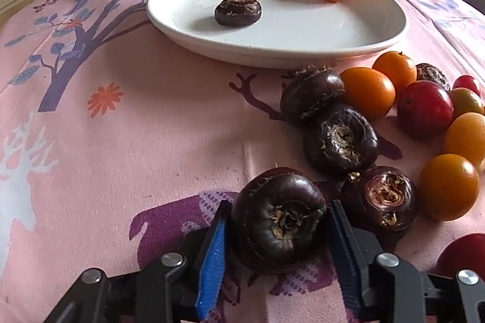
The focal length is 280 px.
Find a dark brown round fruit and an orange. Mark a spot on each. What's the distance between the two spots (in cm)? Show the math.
Dark brown round fruit: at (276, 214), depth ≈ 10.6 cm
Orange: at (368, 89), depth ≈ 16.2 cm
Gap in the image plane ≈ 8.3 cm
Depth gap = 16.2 − 10.6 = 5.6 cm
Distance = √(gap in the image plane² + depth gap²) = √(8.3² + 5.6²) = 10.0 cm
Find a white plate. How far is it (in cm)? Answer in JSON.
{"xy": [299, 31], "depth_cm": 24.4}
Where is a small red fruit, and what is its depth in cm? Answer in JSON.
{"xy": [425, 109], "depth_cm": 15.6}
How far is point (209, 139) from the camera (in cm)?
16.2
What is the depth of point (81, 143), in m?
0.151
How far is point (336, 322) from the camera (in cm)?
10.1
